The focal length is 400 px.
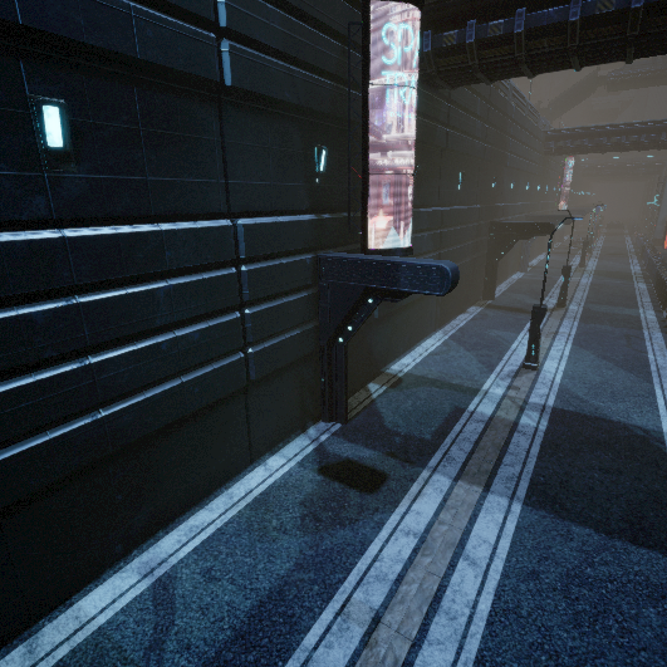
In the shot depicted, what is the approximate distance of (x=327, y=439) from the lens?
11.2 m

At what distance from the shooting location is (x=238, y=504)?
8867 millimetres

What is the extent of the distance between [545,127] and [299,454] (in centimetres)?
4368

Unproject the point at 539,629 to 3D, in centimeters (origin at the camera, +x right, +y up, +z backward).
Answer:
(316, -454, -615)

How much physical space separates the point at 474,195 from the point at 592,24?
1158 centimetres

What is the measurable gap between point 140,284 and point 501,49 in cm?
1197

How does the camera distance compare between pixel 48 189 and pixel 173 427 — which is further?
pixel 173 427

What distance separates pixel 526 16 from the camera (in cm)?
1072

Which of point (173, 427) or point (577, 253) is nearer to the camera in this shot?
point (173, 427)

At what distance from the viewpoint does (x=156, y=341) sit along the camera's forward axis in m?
7.13

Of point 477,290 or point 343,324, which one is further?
point 477,290

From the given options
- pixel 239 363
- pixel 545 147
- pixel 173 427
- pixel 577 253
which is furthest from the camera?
pixel 577 253

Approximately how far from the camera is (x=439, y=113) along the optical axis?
15.5 m

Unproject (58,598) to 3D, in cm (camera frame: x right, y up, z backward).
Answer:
(-446, -430, -670)

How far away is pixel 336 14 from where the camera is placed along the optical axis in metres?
9.56

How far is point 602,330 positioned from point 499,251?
25.5 feet

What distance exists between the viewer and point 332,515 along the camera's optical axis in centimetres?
847

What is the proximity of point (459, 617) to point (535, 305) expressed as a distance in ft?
37.3

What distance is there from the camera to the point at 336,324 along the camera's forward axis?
10.7m

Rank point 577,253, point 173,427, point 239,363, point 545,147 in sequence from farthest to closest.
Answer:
point 577,253, point 545,147, point 239,363, point 173,427

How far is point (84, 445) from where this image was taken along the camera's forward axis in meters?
6.40

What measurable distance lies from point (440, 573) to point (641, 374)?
12511 mm

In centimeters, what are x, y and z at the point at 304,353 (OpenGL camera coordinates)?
(-76, -53, -1080)
